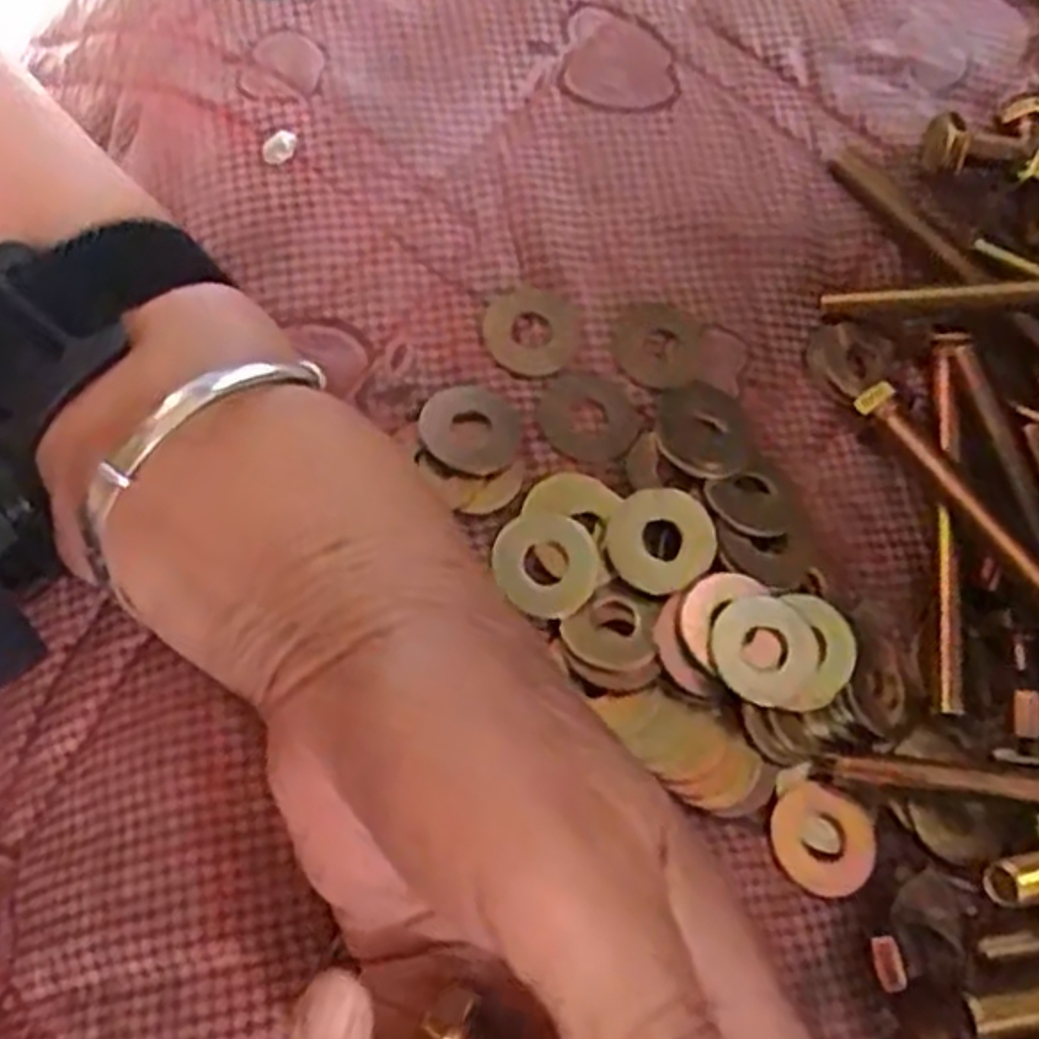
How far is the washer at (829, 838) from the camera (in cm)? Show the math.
Endpoints: (823, 784), (823, 900)
Actual span ~ 2.6 cm
Span in pixels = 900 - 784 = 116 px
Focal length ~ 1060 px
Distance from the camera = focal length * actual span / span in pixels = 1060 * 2.6 / 116 = 23.8 cm
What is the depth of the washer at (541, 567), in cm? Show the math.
Endpoints: (491, 567), (604, 567)
Actual span ~ 2.6 cm
Span in pixels = 604 - 491 = 113 px
Distance from the camera = focal length * actual span / span in pixels = 1060 * 2.6 / 113 = 24.4 cm
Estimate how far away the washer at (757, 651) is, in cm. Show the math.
Endpoints: (764, 594), (764, 708)
Actual span ~ 2.6 cm
Span in pixels = 708 - 594 = 114 px
Distance from the camera = focal length * actual span / span in pixels = 1060 * 2.6 / 114 = 24.2 cm
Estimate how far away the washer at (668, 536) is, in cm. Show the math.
Endpoints: (604, 542), (718, 542)
Actual span ~ 2.7 cm
Span in pixels = 718 - 604 = 114 px
Distance from the camera = focal length * actual span / span in pixels = 1060 * 2.7 / 114 = 25.1 cm
